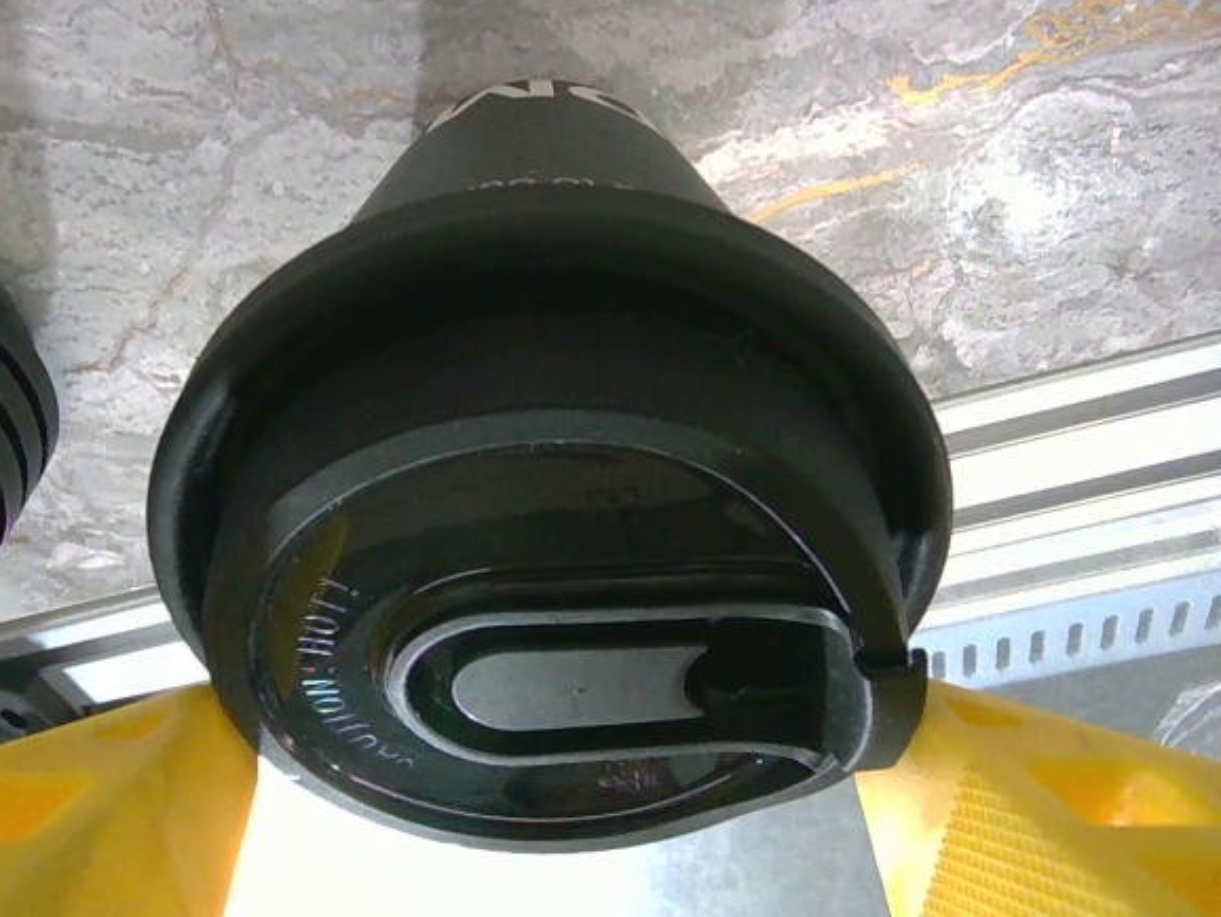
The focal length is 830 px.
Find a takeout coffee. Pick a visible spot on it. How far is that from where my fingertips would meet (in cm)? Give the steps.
Where the fingertips would meet: pixel (557, 723), depth ≈ 9.3 cm
Takeout coffee: pixel (546, 516), depth ≈ 7.3 cm
Ahead = object depth − fingertip depth = 7.3 − 9.3 = -2.0 cm
Right of the fingertips ≈ -0.1 cm
Down from the fingertips ≈ -2.6 cm
Distance = √(ahead² + right² + down²) = √((-2.0)² + (-0.1)² + (-2.6)²) = 3.3 cm
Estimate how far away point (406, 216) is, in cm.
7.0
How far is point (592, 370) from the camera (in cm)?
6.7
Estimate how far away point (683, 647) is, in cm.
7.9
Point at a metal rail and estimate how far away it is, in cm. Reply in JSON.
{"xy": [1074, 432], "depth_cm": 22.4}
